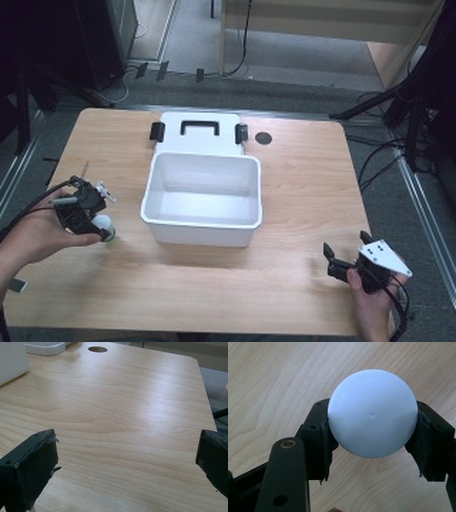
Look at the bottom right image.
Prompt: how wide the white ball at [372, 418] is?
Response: My estimate is 0.044 m.

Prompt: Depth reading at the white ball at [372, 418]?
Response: Approximately 0.087 m.

